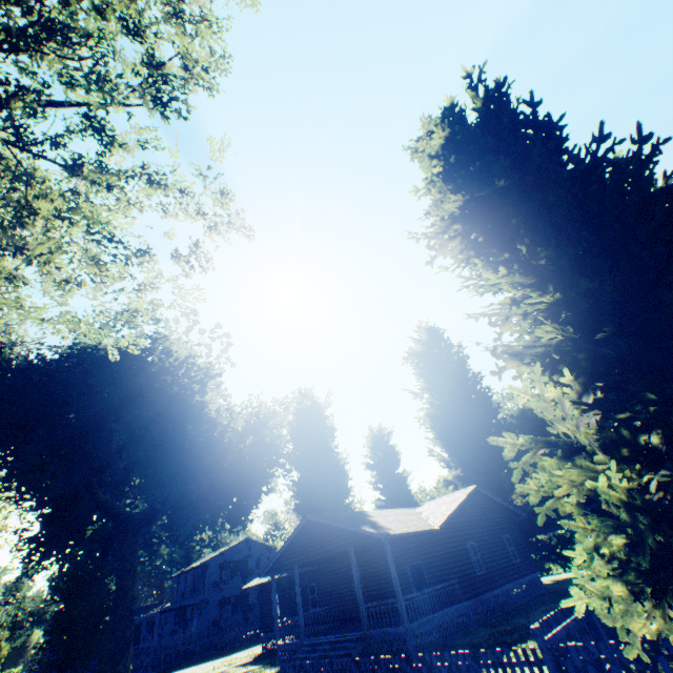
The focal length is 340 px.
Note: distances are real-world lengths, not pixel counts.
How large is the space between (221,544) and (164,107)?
86.2 m

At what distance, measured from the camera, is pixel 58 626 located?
20.1 meters

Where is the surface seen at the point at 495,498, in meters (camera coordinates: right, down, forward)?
(11.61, 11.84, 24.53)

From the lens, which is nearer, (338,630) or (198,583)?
(338,630)

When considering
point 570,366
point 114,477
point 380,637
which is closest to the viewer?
point 570,366

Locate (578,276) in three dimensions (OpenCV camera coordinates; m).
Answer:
(5.32, -1.33, 7.39)

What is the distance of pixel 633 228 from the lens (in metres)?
5.93

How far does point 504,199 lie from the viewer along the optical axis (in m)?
8.52

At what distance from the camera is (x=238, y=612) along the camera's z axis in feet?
128

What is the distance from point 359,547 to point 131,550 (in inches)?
925

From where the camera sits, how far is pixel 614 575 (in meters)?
5.54

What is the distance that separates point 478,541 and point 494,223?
67.8 feet

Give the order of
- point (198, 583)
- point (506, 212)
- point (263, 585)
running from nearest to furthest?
point (506, 212) < point (263, 585) < point (198, 583)

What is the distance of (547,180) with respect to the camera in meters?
7.29

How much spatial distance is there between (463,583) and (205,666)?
75.6 feet

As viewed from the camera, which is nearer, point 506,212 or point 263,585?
point 506,212

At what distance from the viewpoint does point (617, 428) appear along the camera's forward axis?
226 inches

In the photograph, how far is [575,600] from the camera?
5.56 metres

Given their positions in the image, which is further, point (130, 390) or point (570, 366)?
point (130, 390)

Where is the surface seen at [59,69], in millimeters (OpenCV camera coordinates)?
(-5880, -5657, 7141)

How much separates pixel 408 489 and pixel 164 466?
23717 mm

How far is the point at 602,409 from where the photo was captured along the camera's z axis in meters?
5.66

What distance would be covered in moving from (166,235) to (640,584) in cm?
1457
